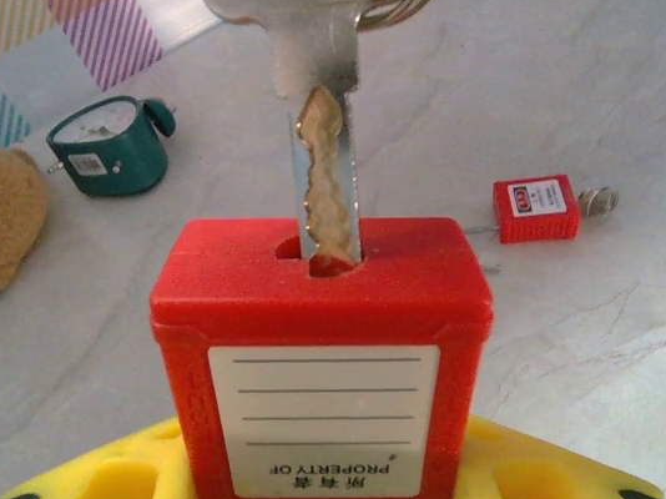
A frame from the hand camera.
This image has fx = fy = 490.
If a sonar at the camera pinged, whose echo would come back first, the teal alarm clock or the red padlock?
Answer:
The red padlock.
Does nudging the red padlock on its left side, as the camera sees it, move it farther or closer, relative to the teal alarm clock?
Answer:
Farther.
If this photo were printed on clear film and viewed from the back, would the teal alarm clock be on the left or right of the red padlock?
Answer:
Right.
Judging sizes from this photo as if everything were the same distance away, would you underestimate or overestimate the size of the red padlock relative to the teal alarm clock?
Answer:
Overestimate.
